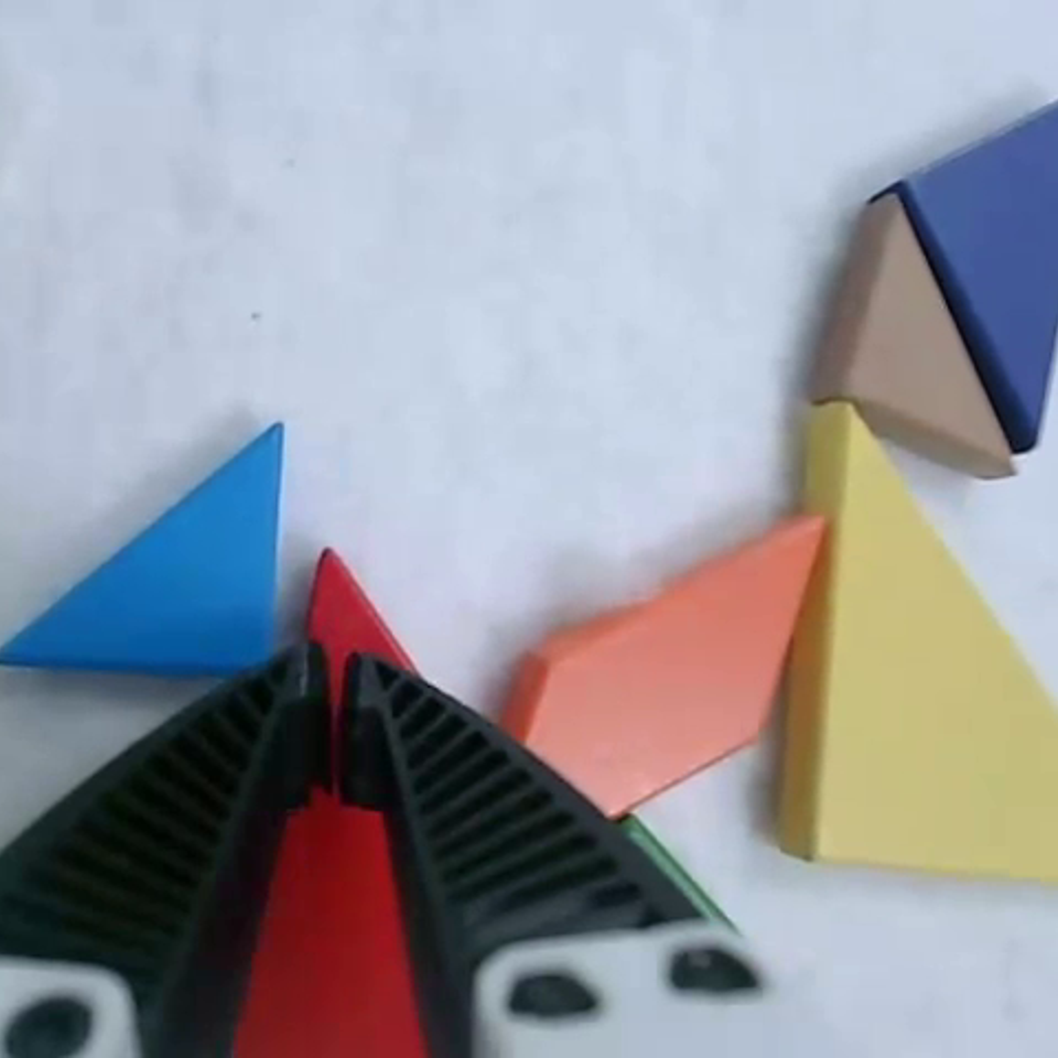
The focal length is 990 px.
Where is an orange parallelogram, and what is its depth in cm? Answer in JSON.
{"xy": [662, 664], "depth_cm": 13.8}
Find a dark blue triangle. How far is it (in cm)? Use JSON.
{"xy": [1003, 289], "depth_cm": 15.3}
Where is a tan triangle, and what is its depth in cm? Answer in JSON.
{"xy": [904, 364], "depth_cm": 14.9}
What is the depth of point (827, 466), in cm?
14.9
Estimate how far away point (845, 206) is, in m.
0.16
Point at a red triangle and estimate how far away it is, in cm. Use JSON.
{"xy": [336, 602], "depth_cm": 13.3}
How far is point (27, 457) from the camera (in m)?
0.13
